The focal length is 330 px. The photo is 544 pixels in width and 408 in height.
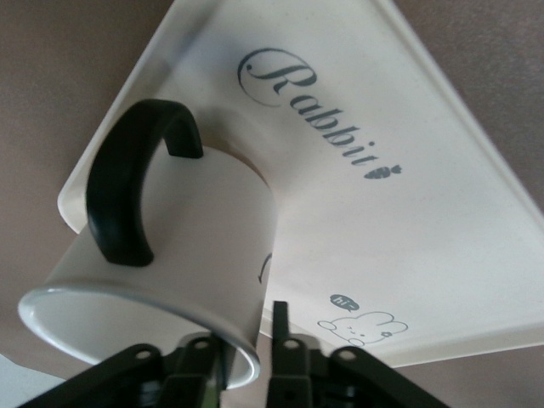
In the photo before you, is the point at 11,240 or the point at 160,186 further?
the point at 11,240

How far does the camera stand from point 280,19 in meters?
0.115

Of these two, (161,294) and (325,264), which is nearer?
(161,294)

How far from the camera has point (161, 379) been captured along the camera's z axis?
0.354 ft

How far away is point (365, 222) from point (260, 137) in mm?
77

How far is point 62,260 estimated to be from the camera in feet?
0.374

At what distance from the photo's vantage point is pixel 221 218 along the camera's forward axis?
0.132 metres

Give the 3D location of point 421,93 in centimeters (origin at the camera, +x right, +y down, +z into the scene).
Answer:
(5.7, -4.5, 12.8)

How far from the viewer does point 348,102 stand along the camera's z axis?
5.32 inches

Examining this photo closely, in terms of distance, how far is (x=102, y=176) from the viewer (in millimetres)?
90

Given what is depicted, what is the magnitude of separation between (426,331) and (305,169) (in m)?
0.190

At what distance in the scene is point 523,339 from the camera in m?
0.241

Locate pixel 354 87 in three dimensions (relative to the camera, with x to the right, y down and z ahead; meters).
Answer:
(0.031, -0.048, 0.130)

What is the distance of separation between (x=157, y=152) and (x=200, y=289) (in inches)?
2.69

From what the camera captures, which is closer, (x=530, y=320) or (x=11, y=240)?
(x=530, y=320)

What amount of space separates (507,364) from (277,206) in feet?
0.880

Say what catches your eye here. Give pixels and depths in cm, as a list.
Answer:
- little [247,348]: 11.6 cm
- tray [408,239]: 19.0 cm
- cup [196,230]: 12.2 cm

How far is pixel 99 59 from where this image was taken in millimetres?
140
